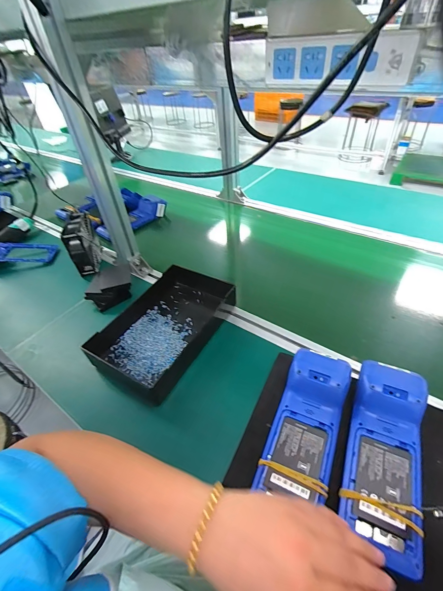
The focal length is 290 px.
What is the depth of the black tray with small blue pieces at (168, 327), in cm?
55.6
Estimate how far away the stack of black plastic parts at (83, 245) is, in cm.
70.7
